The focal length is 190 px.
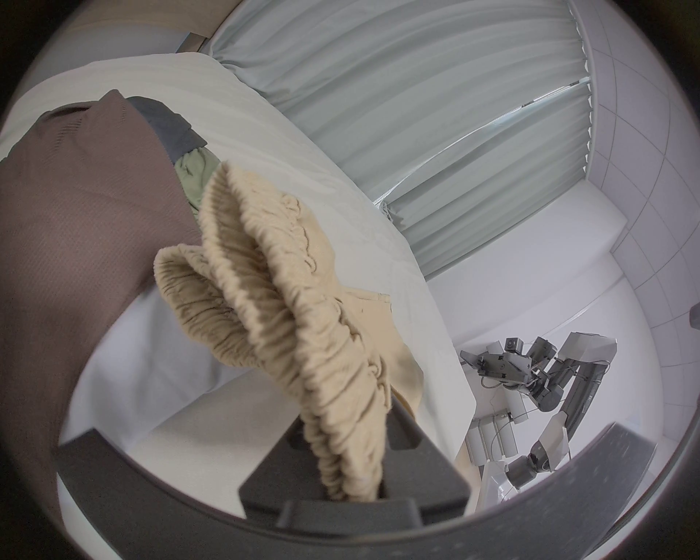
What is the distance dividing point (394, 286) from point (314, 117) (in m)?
0.99

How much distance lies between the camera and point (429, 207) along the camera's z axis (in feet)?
4.77

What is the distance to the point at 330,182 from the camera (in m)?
0.70

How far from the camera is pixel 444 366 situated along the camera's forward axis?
684mm

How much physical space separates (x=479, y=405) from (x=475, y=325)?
1113 mm

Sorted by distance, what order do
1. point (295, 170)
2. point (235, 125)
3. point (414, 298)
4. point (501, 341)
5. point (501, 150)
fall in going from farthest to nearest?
1. point (501, 341)
2. point (501, 150)
3. point (414, 298)
4. point (295, 170)
5. point (235, 125)

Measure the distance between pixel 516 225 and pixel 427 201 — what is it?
139.4 centimetres

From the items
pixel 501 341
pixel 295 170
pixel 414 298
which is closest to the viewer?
pixel 295 170

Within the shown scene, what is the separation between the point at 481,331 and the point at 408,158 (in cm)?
209.2

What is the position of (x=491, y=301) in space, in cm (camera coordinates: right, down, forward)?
(170.2, 25.3, 193.8)

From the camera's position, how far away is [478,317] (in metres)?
2.01

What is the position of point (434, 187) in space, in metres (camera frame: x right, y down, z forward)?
(0.639, -0.705, 1.272)

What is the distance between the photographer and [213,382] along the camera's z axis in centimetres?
12.0

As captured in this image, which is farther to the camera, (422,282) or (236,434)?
(422,282)

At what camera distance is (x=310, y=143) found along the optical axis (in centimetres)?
84.3

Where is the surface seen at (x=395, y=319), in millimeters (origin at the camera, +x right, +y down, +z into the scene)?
(124, 105, 498)

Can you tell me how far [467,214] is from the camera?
1.56 meters

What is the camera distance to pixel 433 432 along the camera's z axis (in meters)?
0.36

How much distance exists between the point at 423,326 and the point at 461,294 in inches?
69.70

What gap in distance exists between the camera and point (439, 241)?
5.850ft

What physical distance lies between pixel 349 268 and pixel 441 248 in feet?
5.78

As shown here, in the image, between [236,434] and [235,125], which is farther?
[235,125]

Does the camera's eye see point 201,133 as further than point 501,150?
No
